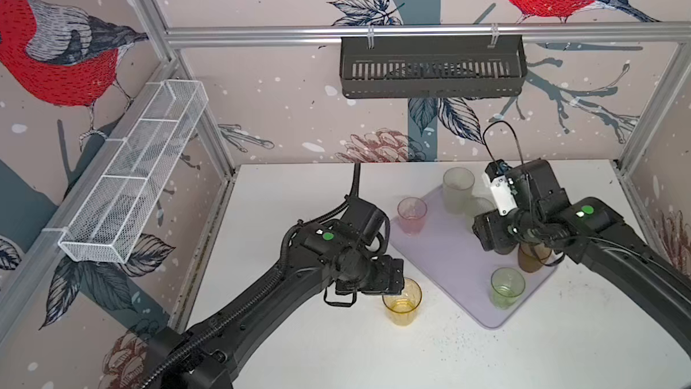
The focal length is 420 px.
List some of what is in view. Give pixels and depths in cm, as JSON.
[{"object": "bright green glass", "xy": [507, 285], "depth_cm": 95.8}, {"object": "pale green tall glass", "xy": [457, 180], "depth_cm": 105.8}]
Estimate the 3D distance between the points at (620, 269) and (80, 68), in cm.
92.1
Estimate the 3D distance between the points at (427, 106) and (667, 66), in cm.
59.5
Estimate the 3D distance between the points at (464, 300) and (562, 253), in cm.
42.8
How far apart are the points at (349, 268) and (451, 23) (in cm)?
64.0
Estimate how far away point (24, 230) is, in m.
0.64
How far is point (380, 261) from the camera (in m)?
0.74
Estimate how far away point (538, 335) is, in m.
0.90
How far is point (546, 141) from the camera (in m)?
1.21
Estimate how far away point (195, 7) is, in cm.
91.2
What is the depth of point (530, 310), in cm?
93.5
